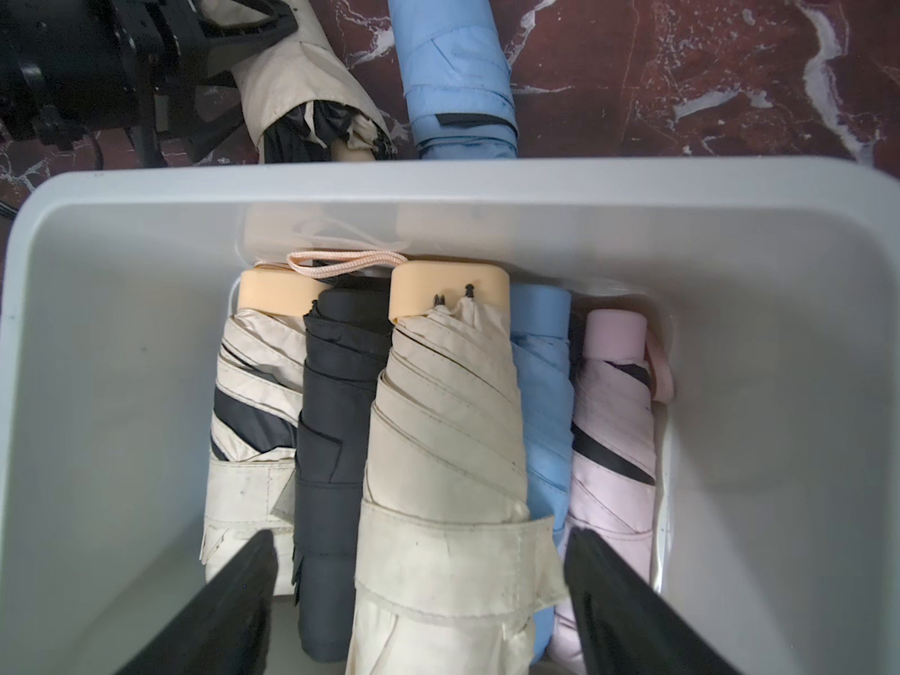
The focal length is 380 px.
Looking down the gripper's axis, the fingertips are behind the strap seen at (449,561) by 2.1cm.
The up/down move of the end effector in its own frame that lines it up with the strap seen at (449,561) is 3.5cm down.
